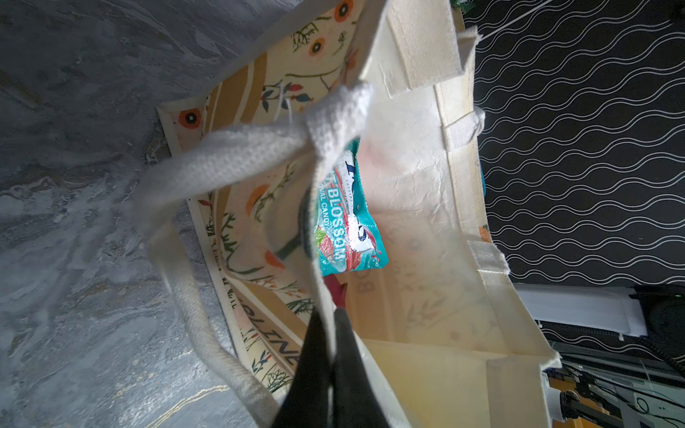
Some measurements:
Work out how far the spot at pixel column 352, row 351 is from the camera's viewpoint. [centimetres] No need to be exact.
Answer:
Maybe 7 cm.
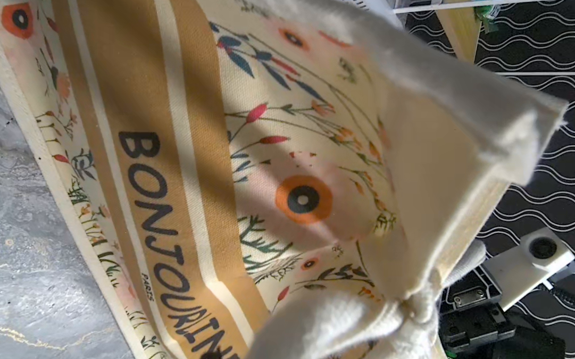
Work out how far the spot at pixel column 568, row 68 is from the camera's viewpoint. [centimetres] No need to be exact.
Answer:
Maybe 80 cm.
